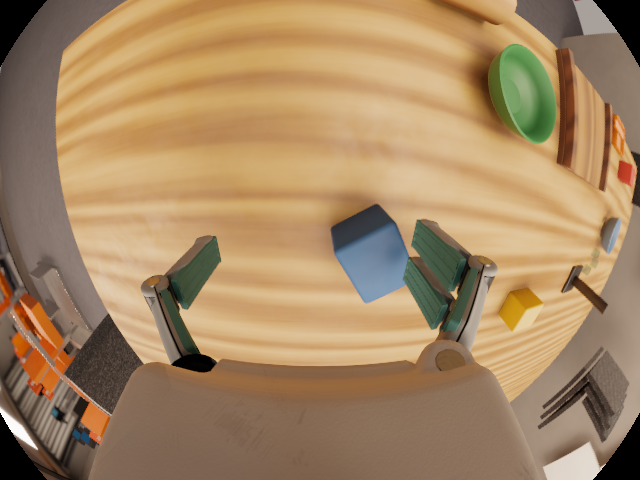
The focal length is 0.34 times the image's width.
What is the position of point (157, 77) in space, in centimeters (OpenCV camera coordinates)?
(-15.4, -15.4, 12.6)

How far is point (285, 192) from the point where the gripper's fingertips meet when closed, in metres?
0.075

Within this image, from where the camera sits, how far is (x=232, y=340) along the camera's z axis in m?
0.268

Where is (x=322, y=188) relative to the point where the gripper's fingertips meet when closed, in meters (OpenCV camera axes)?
(0.005, -0.050, 0.052)

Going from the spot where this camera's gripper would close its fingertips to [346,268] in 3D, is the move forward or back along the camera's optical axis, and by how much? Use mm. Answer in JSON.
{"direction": "forward", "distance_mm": 28}

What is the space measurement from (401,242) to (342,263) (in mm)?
46

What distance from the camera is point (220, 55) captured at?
0.413 feet

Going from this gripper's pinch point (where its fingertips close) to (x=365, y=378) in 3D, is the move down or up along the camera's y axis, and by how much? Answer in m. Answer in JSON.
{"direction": "down", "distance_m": 0.022}

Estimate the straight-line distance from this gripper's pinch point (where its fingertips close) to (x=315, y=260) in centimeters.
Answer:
8.4

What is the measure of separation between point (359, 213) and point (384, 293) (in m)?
0.071

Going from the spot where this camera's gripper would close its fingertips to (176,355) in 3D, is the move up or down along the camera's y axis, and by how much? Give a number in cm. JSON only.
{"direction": "down", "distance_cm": 3.0}

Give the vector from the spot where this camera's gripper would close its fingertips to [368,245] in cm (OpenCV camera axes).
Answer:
(3.7, -0.2, 2.0)

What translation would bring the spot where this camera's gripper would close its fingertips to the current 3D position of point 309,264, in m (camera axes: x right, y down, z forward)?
(-0.007, 0.018, 0.084)

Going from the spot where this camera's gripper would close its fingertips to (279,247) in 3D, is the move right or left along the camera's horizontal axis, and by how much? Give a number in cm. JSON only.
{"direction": "left", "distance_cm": 3.5}

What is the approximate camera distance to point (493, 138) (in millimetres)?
157

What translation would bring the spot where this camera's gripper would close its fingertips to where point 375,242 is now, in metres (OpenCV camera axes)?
(0.042, -0.004, 0.019)

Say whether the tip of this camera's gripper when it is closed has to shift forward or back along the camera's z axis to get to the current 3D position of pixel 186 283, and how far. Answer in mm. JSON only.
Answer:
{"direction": "back", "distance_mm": 40}

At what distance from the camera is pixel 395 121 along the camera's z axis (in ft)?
0.516

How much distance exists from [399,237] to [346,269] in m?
0.045

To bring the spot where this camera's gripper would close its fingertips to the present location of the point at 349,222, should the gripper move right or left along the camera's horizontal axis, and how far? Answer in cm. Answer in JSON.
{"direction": "right", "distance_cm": 2.8}
